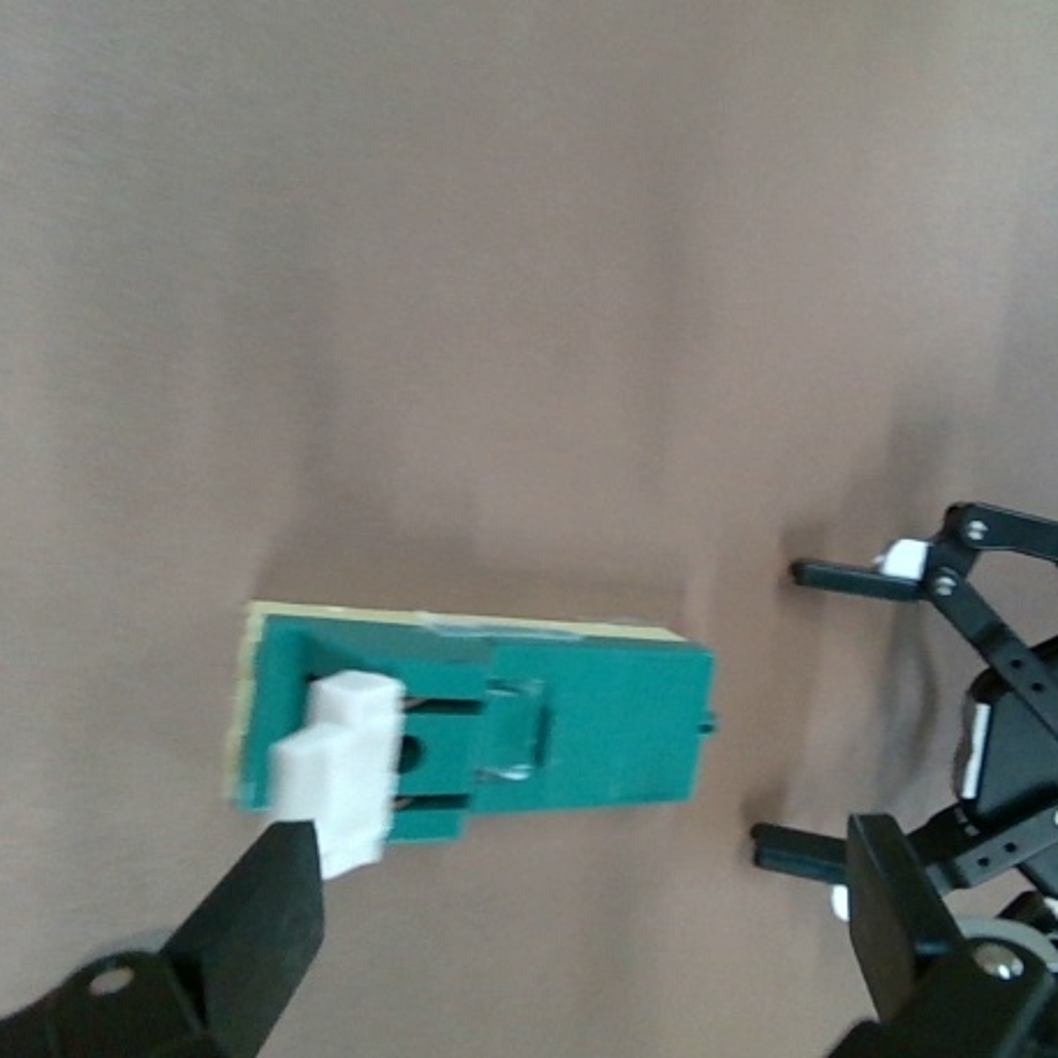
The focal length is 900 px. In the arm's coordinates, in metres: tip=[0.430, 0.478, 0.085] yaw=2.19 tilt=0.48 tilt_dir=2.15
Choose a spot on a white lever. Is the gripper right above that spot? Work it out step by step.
White lever: at (341, 772)
Going straight down, the gripper lands at: (487, 728)
Error right in the image ≈ -0.038 m
Error up in the image ≈ 0.010 m, ignoring height (the point only appears below the landing spot because of the viewpoint)
Image right, in the arm's axes = (cos(yaw), sin(yaw)) = (cos(2.19), sin(2.19)) = (-0.580, 0.814)
Image up, in the arm's axes = (-sin(yaw), cos(yaw)) = (-0.814, -0.580)
Move = error right × image right + error up × image up = -0.038 × (-0.580, 0.814) + 0.010 × (-0.814, -0.580) = (0.014, -0.037) m
Target = tip + move = (0.430, 0.478) + (0.014, -0.037) = (0.444, 0.441) m
Distance to move = √(0.014² + (-0.037)²) = 0.040 m
Lined up (within 0.02 m)? 0.040 ≥ 0.02, so no
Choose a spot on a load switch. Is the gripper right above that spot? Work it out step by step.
Load switch: at (570, 723)
Going straight down, the gripper lands at: (487, 728)
Error right in the image ≈ 0.023 m
Error up in the image ≈ -0.004 m
Image right, in the arm's axes = (cos(yaw), sin(yaw)) = (cos(2.19), sin(2.19)) = (-0.580, 0.814)
Image up, in the arm's axes = (-sin(yaw), cos(yaw)) = (-0.814, -0.580)
Move = error right × image right + error up × image up = 0.023 × (-0.580, 0.814) + (-0.004) × (-0.814, -0.580) = (-0.010, 0.021) m
Target = tip + move = (0.430, 0.478) + (-0.010, 0.021) = (0.420, 0.499) m
Distance to move = √((-0.010)² + 0.021²) = 0.023 m
Lined up (within 0.02 m)? 0.023 ≥ 0.02, so no
